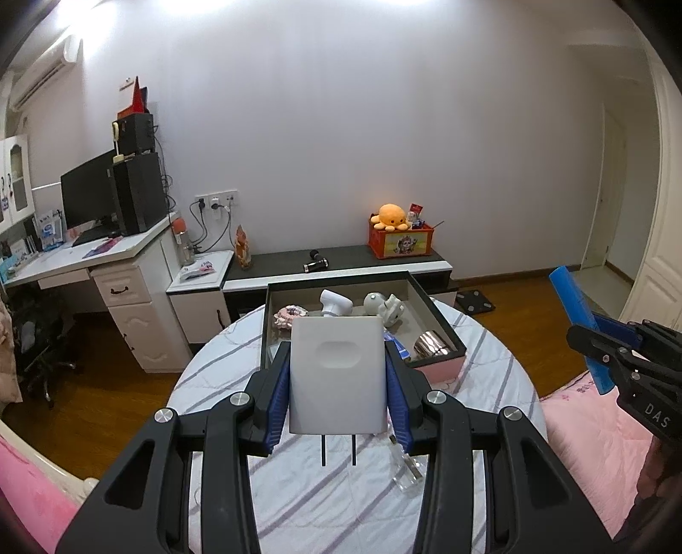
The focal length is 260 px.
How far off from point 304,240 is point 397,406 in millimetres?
1467

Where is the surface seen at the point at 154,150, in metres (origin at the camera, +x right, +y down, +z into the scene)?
(-0.946, -0.685, 1.015)

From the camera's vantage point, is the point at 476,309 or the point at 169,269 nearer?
the point at 169,269

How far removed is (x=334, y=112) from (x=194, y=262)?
1108 millimetres

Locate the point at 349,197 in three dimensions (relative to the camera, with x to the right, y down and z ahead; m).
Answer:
(0.086, -0.465, 1.432)

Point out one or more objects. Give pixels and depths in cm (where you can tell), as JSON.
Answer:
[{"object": "black tower", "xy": [139, 192], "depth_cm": 91.7}, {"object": "white desk", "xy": [85, 260]}, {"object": "door", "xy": [614, 188]}, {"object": "dark monitor", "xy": [85, 192]}]

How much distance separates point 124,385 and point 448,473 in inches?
65.95

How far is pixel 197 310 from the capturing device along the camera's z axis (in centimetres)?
117.8

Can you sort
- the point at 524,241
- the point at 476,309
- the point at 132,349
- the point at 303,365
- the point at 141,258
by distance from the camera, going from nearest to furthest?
the point at 303,365 < the point at 141,258 < the point at 132,349 < the point at 476,309 < the point at 524,241

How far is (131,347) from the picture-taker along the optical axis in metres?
1.041

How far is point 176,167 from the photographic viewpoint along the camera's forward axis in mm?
1160

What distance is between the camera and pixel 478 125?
129.2 cm

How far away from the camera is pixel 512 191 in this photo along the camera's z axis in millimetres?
1557

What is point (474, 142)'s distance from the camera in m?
1.349

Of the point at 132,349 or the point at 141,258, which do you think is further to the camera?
the point at 132,349

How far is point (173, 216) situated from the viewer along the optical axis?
121.3cm

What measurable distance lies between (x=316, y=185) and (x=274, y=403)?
4.620 ft

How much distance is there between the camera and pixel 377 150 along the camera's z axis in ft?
4.330
